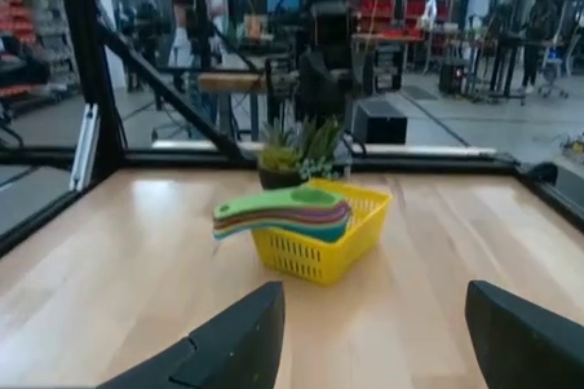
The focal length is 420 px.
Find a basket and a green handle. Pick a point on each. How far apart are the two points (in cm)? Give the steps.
Basket: pixel (313, 259), depth ≈ 42.1 cm
Green handle: pixel (293, 198), depth ≈ 45.4 cm
Difference across the image ≈ 6.8 cm
Depth difference = 45.4 - 42.1 = 3.3 cm
Total distance = √(difference across the image² + depth difference²) = √(6.8² + 3.3²) = 7.6 cm
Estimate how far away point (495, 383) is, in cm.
9.1
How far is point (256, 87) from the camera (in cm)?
182.3
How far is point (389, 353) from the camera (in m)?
0.35
